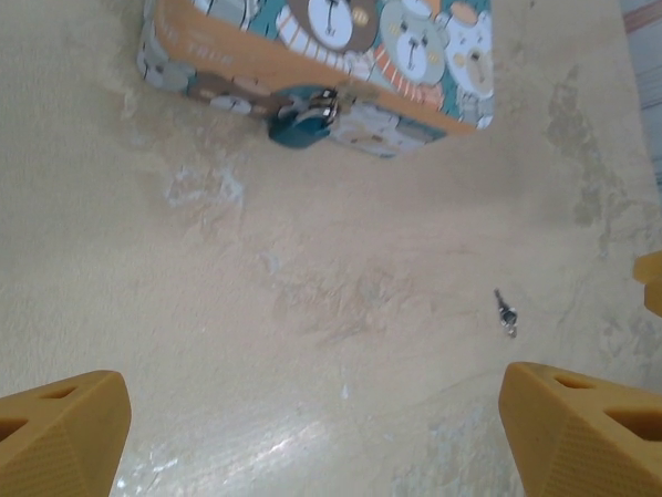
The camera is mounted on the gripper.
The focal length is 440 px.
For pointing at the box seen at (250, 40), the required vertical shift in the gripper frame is up.
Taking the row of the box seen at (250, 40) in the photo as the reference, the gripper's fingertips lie below it.
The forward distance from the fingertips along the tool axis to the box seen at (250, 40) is 11.0 cm.
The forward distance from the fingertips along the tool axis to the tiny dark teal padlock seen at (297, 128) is 15.8 cm.
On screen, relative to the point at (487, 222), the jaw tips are lower.
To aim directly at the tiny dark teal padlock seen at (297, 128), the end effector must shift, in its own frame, up.
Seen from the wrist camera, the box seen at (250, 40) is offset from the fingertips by 2.5 cm to the left.
